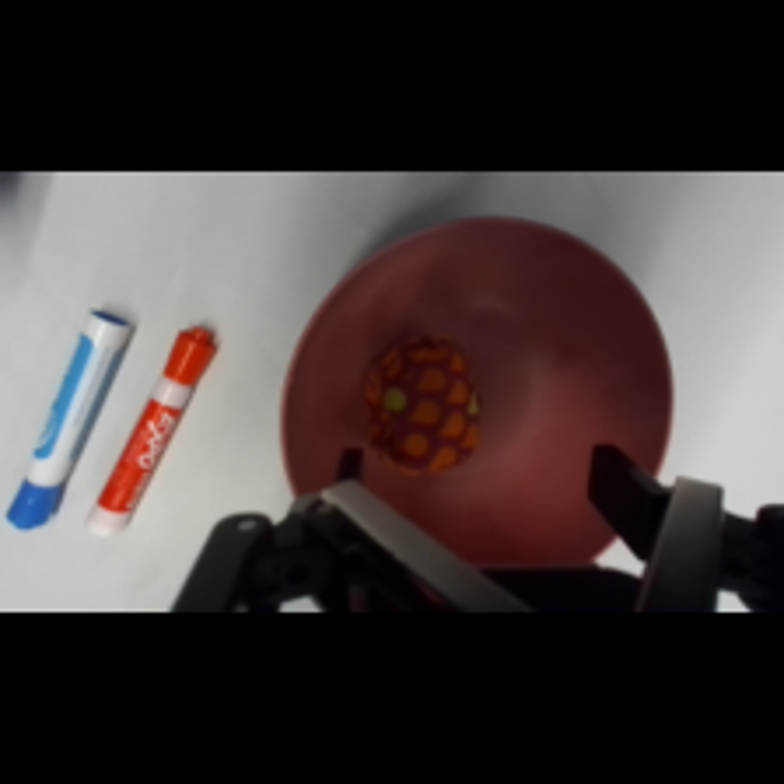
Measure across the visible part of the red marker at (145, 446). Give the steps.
Real span ~ 12.1 cm
Edges: (102, 533), (204, 329)
Span in the image = sqrt((204 - 102)**2 + (533 - 329)**2) = 228 px
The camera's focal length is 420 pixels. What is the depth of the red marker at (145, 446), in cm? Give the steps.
Depth = focal length * real span / span in the image = 420 * 12.1 / 228 = 22.3 cm
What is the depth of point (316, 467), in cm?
20.1
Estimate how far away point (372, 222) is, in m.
0.22
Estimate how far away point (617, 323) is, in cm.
20.6
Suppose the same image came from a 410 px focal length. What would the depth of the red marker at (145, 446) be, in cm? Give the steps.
Depth = focal length * real span / span in the image = 410 * 12.1 / 228 = 21.8 cm
